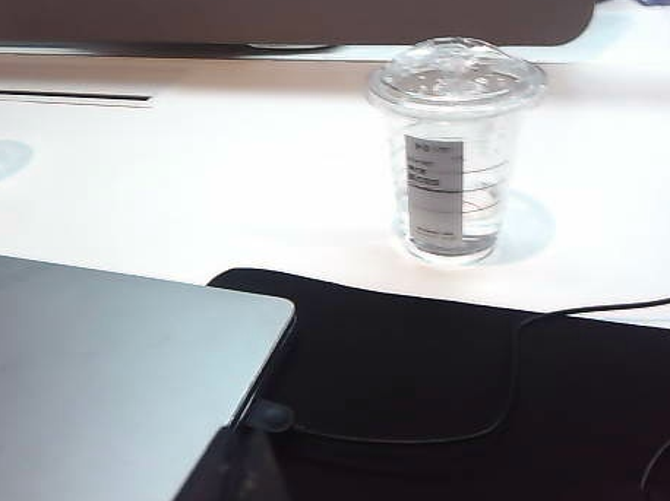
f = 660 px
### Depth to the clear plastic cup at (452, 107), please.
approx. 33.0 cm

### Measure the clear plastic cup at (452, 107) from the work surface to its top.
approx. 11.5 cm

